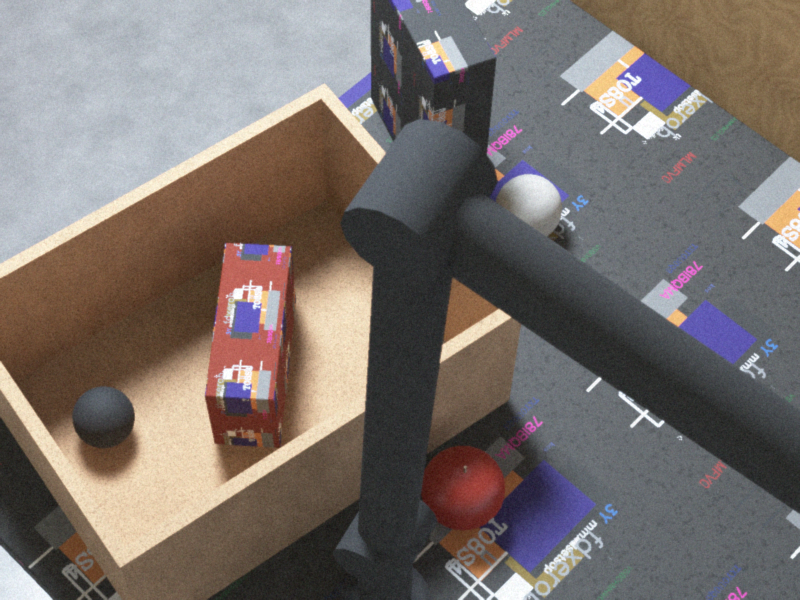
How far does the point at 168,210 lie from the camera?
1446mm

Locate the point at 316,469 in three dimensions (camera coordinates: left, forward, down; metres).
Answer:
(0.070, 1.331, 0.143)

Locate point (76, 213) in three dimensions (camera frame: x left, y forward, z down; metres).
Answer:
(0.534, 2.606, -0.143)

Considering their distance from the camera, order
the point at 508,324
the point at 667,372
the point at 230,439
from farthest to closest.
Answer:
the point at 230,439 > the point at 508,324 > the point at 667,372

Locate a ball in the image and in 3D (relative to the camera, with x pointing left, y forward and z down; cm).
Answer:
[532, 202], at (-12.9, 153.7, -9.5)

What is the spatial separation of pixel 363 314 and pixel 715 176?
39.9 cm

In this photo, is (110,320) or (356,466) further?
(110,320)

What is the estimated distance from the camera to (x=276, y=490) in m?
1.310

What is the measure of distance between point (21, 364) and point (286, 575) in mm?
324

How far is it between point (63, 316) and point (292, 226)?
25.5 cm

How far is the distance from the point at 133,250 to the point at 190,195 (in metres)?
0.074

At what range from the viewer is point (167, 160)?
2662 mm

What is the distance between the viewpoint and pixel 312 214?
1600 mm

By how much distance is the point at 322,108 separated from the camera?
147.7 centimetres

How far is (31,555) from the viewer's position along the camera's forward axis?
1414mm

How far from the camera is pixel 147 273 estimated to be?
4.931ft

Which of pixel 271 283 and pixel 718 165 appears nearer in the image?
pixel 271 283

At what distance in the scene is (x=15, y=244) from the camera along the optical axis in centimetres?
257.4
